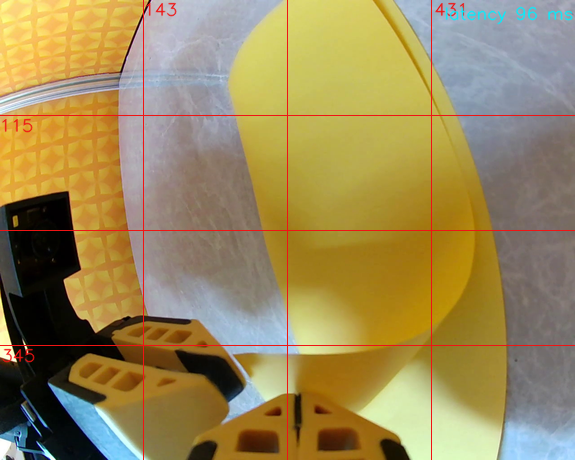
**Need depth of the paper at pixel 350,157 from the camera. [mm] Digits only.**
98

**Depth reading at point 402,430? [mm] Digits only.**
101

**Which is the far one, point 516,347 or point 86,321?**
point 86,321

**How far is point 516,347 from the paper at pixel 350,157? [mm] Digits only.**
81

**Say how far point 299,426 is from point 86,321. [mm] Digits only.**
135

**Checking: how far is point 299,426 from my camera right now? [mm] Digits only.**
69

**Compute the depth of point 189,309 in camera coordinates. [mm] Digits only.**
288

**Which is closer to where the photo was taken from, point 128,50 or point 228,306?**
point 228,306

